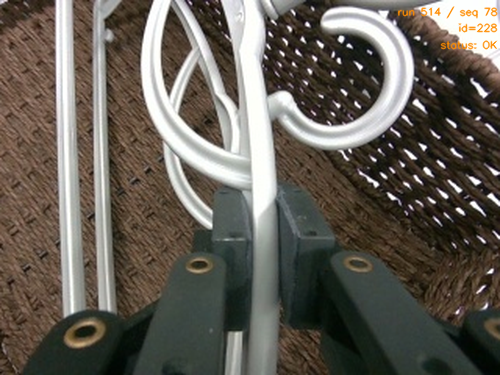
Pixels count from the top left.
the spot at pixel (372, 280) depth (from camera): 2.6 inches.
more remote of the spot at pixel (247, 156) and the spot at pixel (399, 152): The spot at pixel (399, 152).
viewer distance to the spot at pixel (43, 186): 8.5 inches.
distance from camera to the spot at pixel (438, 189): 7.8 inches.
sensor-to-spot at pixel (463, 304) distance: 7.1 inches.
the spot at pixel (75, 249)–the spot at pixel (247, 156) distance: 5.9 inches.
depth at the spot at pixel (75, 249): 8.0 inches.
